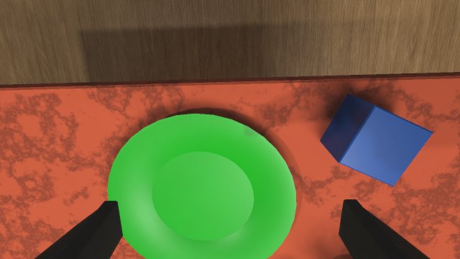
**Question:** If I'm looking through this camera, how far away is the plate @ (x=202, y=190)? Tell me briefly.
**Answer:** The camera sees the plate @ (x=202, y=190) at a depth of 23.8 centimetres.

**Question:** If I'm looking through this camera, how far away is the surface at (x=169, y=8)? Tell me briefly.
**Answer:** The camera sees the surface at (x=169, y=8) at a depth of 92.3 centimetres.

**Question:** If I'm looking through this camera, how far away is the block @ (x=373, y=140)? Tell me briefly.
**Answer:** The camera sees the block @ (x=373, y=140) at a depth of 17.2 centimetres.

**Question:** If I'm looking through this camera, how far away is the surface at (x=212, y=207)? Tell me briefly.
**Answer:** The camera sees the surface at (x=212, y=207) at a depth of 24.3 centimetres.

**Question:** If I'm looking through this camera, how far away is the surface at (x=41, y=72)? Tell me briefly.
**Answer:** The camera sees the surface at (x=41, y=72) at a depth of 101.6 centimetres.

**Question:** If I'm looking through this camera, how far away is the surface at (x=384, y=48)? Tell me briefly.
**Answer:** The camera sees the surface at (x=384, y=48) at a depth of 93.4 centimetres.

